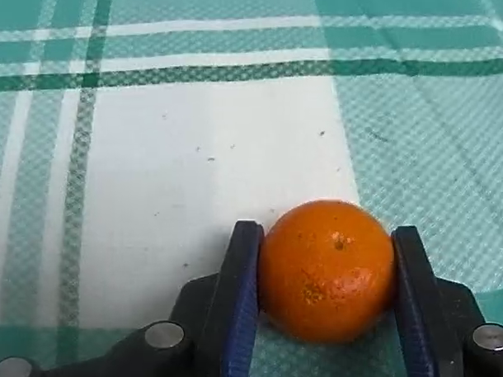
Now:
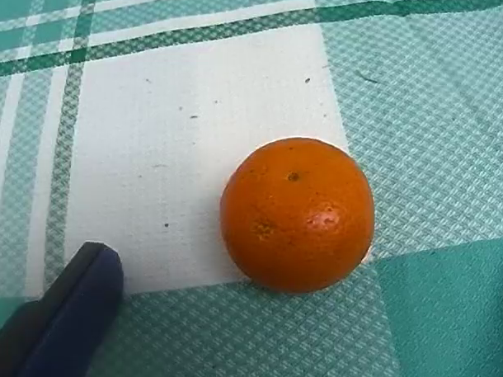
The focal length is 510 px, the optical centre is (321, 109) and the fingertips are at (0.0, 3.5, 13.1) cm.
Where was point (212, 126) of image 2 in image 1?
[229, 171]
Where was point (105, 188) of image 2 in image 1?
[120, 223]
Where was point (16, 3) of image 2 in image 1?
[23, 14]
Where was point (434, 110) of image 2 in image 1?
[438, 171]
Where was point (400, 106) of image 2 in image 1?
[407, 165]
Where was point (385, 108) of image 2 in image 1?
[394, 166]
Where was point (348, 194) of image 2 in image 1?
[380, 260]
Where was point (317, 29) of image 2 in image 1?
[331, 82]
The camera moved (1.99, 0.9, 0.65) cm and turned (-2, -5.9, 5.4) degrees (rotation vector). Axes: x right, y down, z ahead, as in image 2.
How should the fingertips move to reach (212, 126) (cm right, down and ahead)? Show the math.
Same point in image 1: (229, 171)
Lens distortion: small
Without the rotation = (229, 171) rotated by (2, 5.9, -5.4) degrees = (288, 158)
Disparity in x = 288 − 212 = 76 px
Pixels from centre = 288 − 321 = -33 px
Depth = (focal length × move right − pixels from centre × move ahead) ÷ disparity = (510 × 1.99 − (-33) × 0.65) ÷ 76 = (1014.9 − (-21.45)) ÷ 76 = 1036.35 ÷ 76 = 13.6 cm
Right of the camera = (x − centre x) × depth ÷ focal length = (212 − 321) × 13.6 ÷ 510 = -2.9 cm
Down from the camera = (y − centre y) × depth ÷ focal length = (126 − 109) × 13.6 ÷ 510 = 0.5 cm
From the fingertips = (right, down, depth) − fingertips = (-2.9, 0.5, 13.6) − (0.0, 3.5, 13.1) = (-2.9, -3.0, 0.5) cm
If I closed now, would that point be between the fingertips? no
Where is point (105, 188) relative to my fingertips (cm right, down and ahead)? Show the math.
Same point in image 1: (120, 223)
Lens distortion: significant, but it mostly cancels in the depth
Without the rotation = (120, 223) rotated by (2, 5.9, -5.4) degrees = (190, 216)
Disparity in x = 190 − 105 = 85 px
Pixels from centre = 190 − 321 = -131 px
Depth = (focal length × move right − pixels from centre × move ahead) ÷ disparity = (510 × 1.99 − (-131) × 0.65) ÷ 85 = (1014.9 − (-85.15)) ÷ 85 = 1100.05 ÷ 85 = 12.9 cm
Right of the camera ≈ -5.9 cm
Down from the camera ≈ 2.2 cm
From the fingertips = (right, down, depth) − fingertips = (-5.9, 2.2, 12.9) − (0.0, 3.5, 13.1) = (-5.9, -1.3, -0.2) cm
If I closed now, would that point be between the fingertips? no
